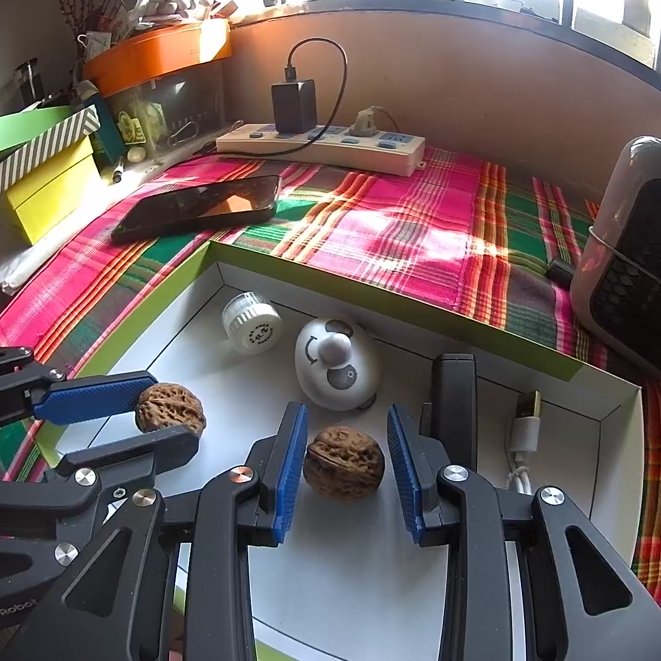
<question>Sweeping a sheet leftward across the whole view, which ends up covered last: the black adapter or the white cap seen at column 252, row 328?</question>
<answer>The white cap</answer>
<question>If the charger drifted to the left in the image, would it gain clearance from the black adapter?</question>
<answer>Yes</answer>
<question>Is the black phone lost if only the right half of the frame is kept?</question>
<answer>Yes</answer>
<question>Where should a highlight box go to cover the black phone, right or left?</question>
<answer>Left</answer>
